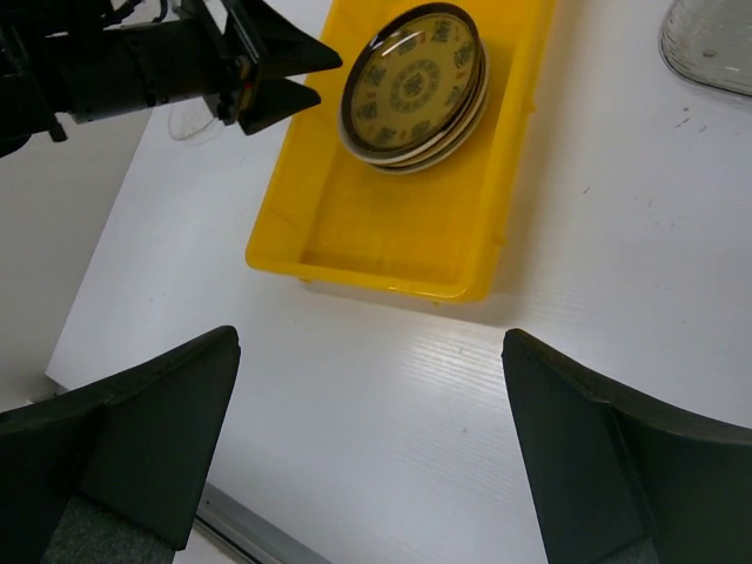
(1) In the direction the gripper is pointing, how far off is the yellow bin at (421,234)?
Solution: Approximately 22.5 cm.
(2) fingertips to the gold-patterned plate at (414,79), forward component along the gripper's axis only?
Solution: Approximately 35.2 cm.
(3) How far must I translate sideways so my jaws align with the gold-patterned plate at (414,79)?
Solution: 3.0 cm to the right.
